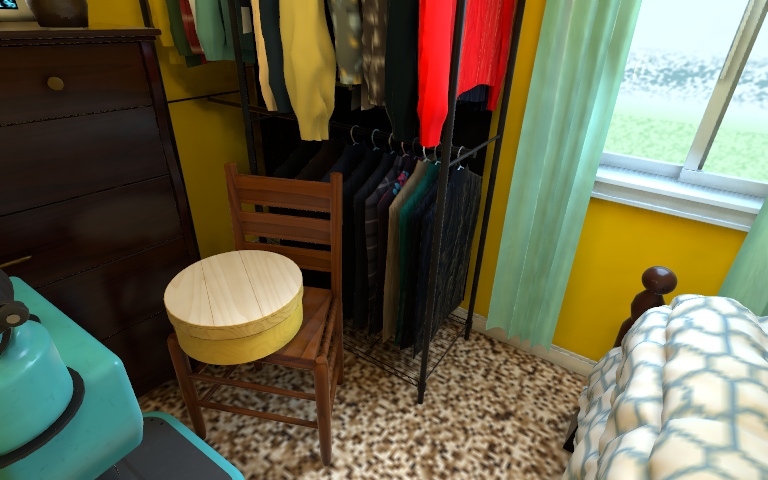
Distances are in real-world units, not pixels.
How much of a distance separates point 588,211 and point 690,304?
57.2 cm

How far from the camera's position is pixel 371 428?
1435 millimetres

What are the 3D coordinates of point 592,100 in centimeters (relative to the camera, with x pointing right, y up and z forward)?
(61.7, 41.3, 123.6)

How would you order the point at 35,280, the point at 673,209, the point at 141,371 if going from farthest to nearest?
the point at 141,371 > the point at 673,209 > the point at 35,280

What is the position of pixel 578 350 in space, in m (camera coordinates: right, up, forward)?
(0.770, -0.437, 1.653)

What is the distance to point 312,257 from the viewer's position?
1.355m

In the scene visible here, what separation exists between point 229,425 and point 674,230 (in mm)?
1586

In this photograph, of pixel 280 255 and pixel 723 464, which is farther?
pixel 280 255

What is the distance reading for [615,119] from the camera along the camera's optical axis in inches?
138.78

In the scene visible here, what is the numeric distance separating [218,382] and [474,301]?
1.011m

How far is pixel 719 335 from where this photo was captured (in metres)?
0.804

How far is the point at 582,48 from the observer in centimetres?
120.5

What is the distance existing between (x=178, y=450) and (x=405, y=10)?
121.6 cm

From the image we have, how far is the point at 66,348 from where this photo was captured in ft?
2.128

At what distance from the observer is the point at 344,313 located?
160.2 cm

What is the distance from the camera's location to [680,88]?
3205 millimetres

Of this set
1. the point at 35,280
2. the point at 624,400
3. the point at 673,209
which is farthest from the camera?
the point at 673,209

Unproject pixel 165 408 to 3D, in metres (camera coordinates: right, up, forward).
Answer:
(-0.775, -0.598, 1.482)

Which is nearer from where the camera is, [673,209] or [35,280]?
[35,280]

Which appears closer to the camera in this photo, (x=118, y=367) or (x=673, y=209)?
(x=118, y=367)

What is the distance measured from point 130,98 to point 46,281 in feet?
1.738

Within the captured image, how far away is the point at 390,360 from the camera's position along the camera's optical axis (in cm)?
171.5

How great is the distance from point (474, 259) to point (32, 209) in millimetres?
1451
